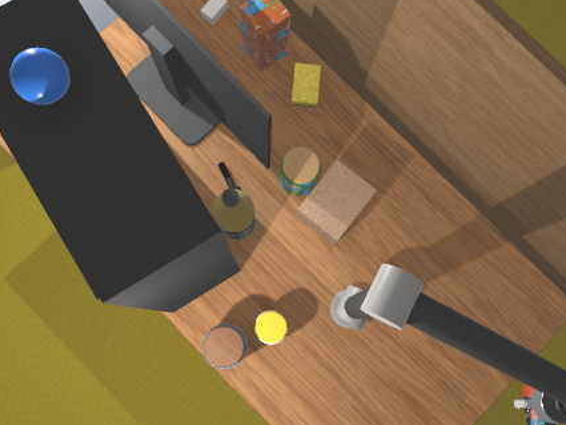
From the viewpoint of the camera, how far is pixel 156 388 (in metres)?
1.95

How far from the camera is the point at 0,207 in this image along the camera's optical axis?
79.75 inches

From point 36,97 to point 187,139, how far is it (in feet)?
2.14

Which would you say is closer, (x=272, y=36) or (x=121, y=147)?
(x=121, y=147)

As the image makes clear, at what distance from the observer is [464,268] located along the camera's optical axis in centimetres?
139.1

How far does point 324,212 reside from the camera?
1.32 metres

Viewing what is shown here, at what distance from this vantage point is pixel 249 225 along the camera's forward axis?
1.25 metres

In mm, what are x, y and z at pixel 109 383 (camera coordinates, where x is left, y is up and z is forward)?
(516, -508, 1944)

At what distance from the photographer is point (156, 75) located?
4.714 feet

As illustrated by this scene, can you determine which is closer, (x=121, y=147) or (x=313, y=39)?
(x=121, y=147)

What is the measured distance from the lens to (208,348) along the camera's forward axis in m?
1.22

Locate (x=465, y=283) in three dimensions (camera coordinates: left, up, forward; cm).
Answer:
(-39.1, -15.1, 138.6)

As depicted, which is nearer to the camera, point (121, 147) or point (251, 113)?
point (121, 147)

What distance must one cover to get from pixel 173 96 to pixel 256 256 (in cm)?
39.2

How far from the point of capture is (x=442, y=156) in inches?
56.48

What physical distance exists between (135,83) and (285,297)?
57.1cm

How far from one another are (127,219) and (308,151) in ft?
1.90
